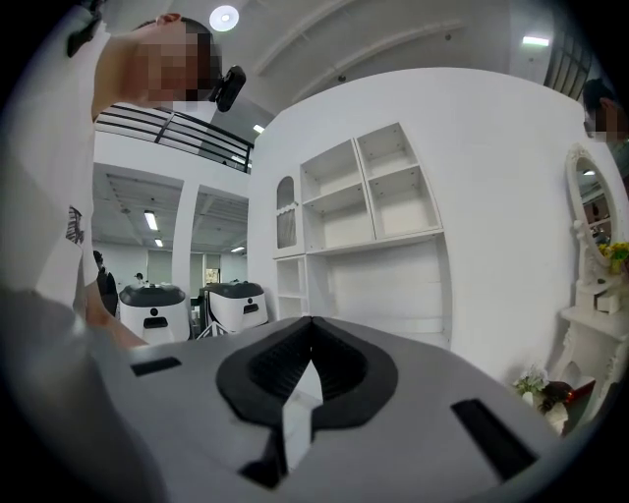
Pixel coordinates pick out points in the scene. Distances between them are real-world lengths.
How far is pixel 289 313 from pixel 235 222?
3.112 metres

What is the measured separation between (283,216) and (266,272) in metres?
0.842

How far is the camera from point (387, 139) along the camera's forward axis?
71.4 centimetres

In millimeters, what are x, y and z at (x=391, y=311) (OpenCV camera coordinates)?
(461, 387, 776)

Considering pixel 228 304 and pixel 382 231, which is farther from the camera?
pixel 228 304

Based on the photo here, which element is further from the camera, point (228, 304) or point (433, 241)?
point (228, 304)

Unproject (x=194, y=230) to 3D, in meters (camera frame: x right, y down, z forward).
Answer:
(-3.216, -0.439, 3.327)

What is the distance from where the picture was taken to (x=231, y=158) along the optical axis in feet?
6.985

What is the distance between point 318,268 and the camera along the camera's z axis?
936mm

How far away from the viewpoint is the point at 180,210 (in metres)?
1.412

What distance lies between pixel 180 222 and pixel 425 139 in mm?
2441

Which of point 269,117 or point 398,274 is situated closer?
point 398,274

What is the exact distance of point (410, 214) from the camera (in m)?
0.747

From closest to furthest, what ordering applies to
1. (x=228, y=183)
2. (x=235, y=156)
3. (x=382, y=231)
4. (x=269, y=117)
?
(x=382, y=231), (x=228, y=183), (x=235, y=156), (x=269, y=117)

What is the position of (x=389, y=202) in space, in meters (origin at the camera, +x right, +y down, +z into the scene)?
(0.463, -0.268, 0.825)

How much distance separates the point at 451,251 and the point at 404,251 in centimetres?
32.3

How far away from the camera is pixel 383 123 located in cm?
84.9

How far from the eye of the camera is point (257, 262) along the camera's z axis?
175.3cm

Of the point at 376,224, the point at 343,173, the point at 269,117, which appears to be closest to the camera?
the point at 376,224

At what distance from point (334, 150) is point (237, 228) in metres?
3.680

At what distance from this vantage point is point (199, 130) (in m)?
1.666

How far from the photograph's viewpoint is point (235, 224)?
3458 mm

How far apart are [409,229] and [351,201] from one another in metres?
0.390
